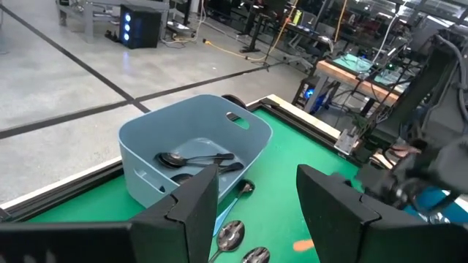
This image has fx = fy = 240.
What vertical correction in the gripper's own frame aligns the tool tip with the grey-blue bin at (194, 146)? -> down 157 mm
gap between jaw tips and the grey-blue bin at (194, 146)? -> 446 mm
